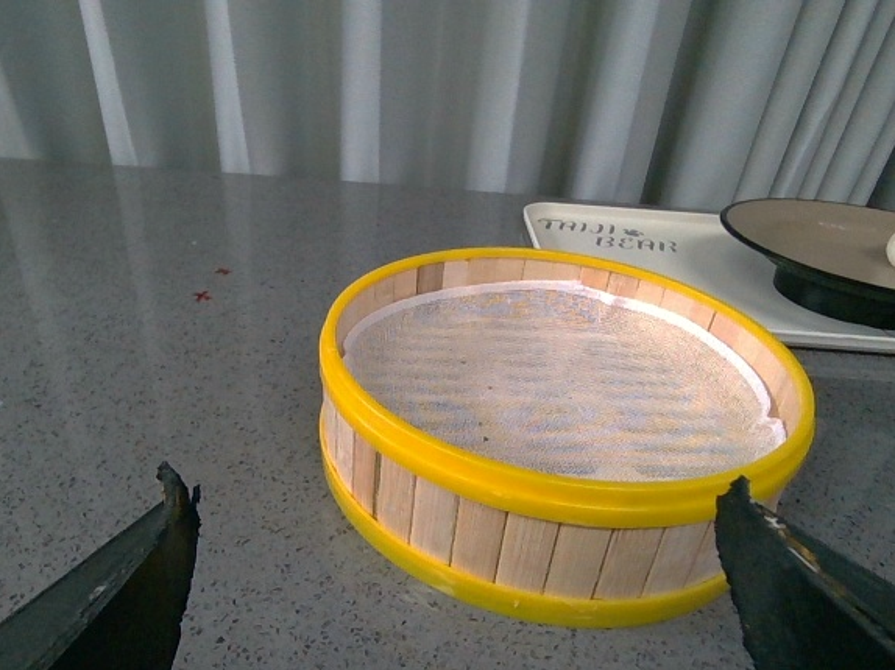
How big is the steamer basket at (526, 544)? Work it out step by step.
True size ≈ 17.5 cm
Opposite edges: (323, 379), (778, 493)
Apparent size = √((778 - 323)² + (493 - 379)²) = 469 px
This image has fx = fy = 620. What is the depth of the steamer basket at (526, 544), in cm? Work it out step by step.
Distance from the camera = focal length × true size / apparent size = 620 × 17.5 / 469 = 23.1 cm
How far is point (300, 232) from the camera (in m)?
0.588
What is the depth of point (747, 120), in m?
0.660
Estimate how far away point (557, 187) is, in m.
0.757
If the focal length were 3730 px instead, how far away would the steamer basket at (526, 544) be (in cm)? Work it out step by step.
Distance from the camera = focal length × true size / apparent size = 3730 × 17.5 / 469 = 139.2 cm
